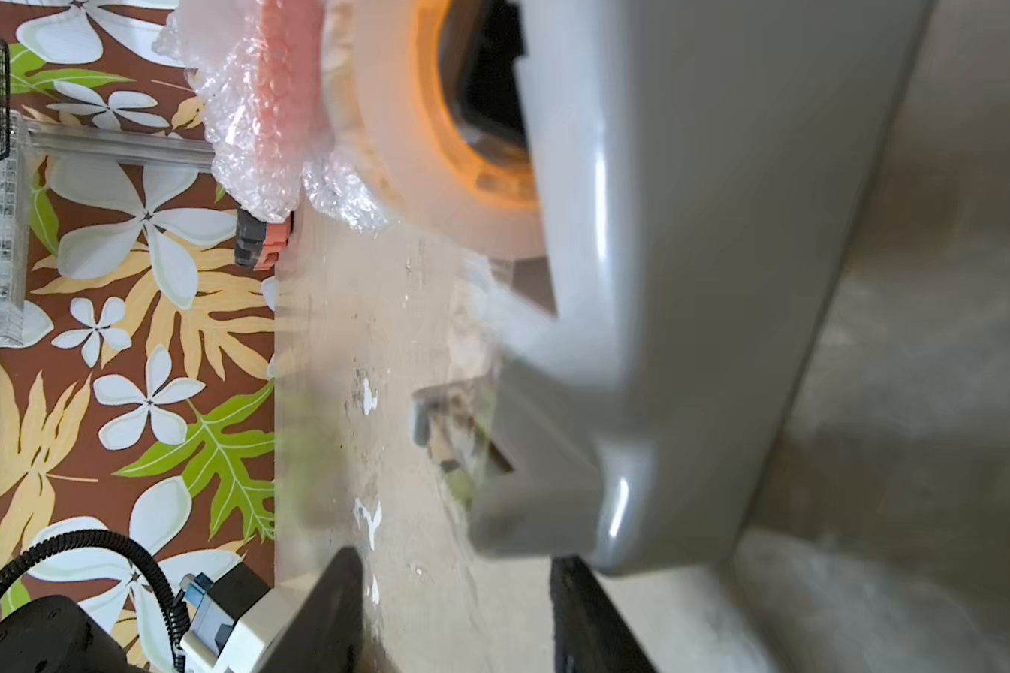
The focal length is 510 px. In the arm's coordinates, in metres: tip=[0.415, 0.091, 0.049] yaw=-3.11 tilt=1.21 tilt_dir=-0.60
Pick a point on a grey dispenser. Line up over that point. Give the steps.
Grey dispenser: at (707, 189)
Where the gripper would land: (617, 544)
Offset right in the image ≈ 0.050 m
Offset up in the image ≈ 0.056 m
Image right, in the arm's axes = (cos(yaw), sin(yaw)) = (cos(-3.11), sin(-3.11)) = (-1.000, -0.032)
Image up, in the arm's axes = (-sin(yaw), cos(yaw)) = (0.032, -1.000)
Move = offset right × image right + offset up × image up = 0.050 × (-1.000, -0.032) + 0.056 × (0.032, -1.000) = (-0.048, -0.058) m
Goal = tip + move = (0.415, 0.091) + (-0.048, -0.058) = (0.367, 0.033) m
Distance to move = √((-0.048)² + (-0.058)²) = 0.075 m
Lined up before the move (within 0.02 m)? 0.075 ≥ 0.02, so no
